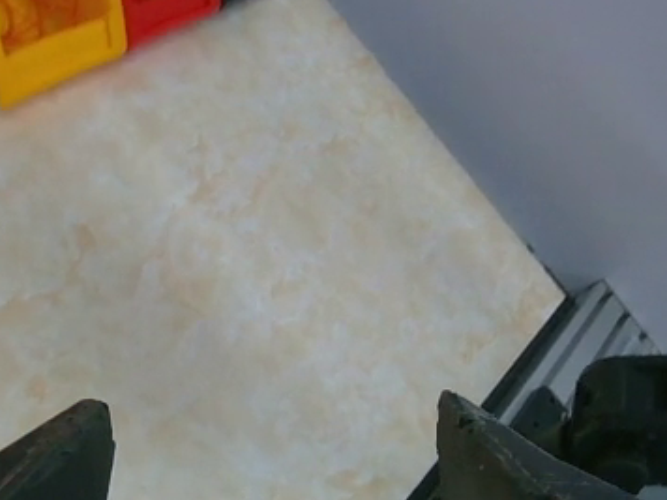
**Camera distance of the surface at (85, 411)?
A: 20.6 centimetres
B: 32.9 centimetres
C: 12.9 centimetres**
C

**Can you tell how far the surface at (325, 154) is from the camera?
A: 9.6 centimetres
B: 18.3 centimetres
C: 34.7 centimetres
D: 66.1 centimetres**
D

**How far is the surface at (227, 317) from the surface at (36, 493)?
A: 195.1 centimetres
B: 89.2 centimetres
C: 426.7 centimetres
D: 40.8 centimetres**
D

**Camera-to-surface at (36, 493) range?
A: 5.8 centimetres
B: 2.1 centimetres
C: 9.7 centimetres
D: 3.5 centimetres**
C

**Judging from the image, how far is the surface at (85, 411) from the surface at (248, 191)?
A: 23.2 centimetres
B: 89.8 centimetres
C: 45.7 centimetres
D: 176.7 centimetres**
C

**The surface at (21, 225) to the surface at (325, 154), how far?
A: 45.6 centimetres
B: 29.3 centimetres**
B

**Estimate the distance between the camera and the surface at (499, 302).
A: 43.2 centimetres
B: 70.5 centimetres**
B

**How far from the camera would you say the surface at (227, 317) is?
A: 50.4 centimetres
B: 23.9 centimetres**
A

